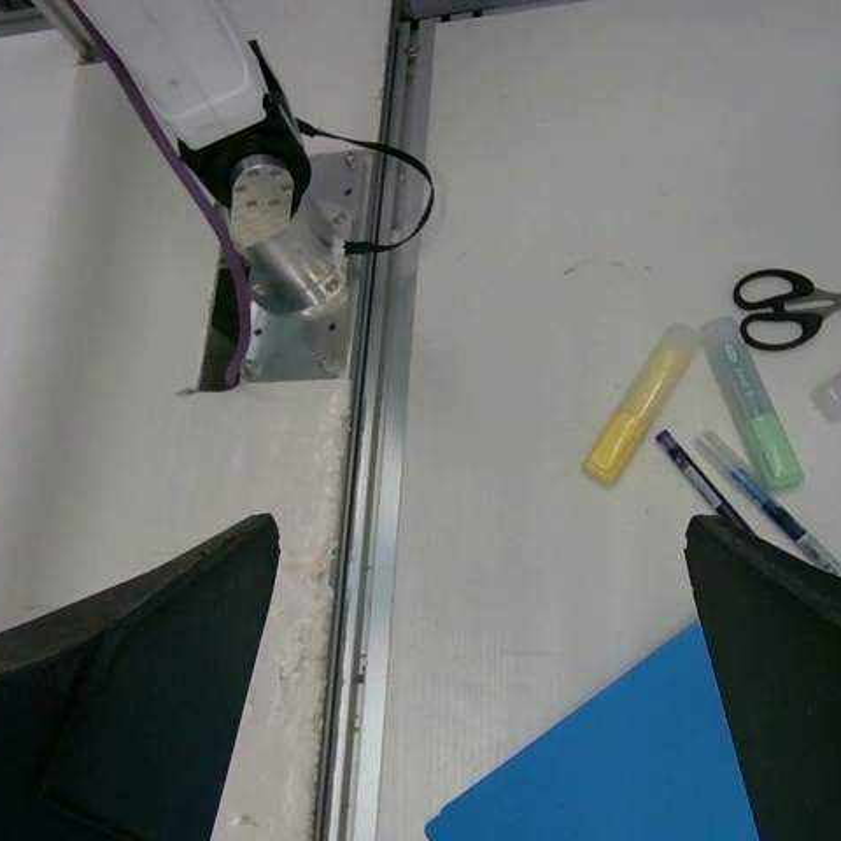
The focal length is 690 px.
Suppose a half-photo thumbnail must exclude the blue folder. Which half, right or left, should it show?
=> left
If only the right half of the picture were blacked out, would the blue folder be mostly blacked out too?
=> yes
